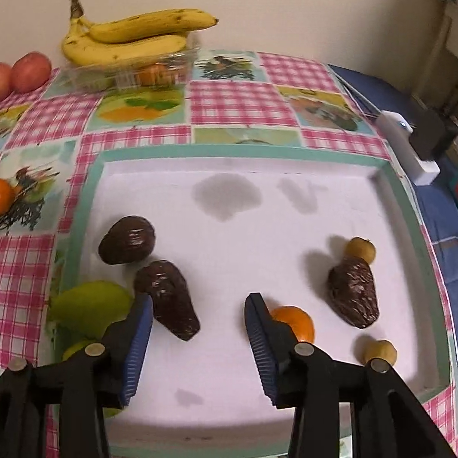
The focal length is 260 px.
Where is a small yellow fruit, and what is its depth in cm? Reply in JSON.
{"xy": [363, 248], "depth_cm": 17.3}
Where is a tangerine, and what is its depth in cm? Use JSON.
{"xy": [294, 316], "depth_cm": 14.6}
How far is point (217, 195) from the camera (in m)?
0.223
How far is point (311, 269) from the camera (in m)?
0.190
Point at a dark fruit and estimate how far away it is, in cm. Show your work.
Pixel: (160, 279)
Edges: (145, 266), (197, 332)
Apparent size = √((197 − 145)² + (332 − 266)²) = 84 px
Actual size ≈ 5.3 cm
Distance from the camera = focal length × actual size / apparent size = 260 × 5.3 / 84 = 16.4 cm
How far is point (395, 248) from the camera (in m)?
0.197
